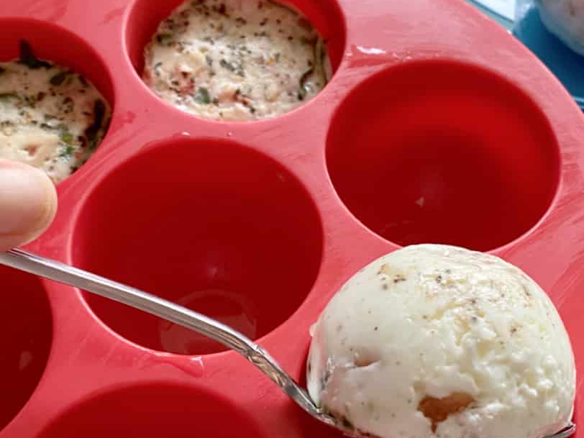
What's the camera depth reading for the cooked egg bite at (443, 354)? Answer in a sentence.
Answer:
The cooked egg bite at (443, 354) appears at a camera distance of 26.5 cm.
What's the as-the-crow-flies distance from the cooked egg bite at (443, 354) to the metal spoon at (193, 325)? Answer in a sentence.
Answer:
The actual distance between the cooked egg bite at (443, 354) and the metal spoon at (193, 325) is close to 5.3 cm.
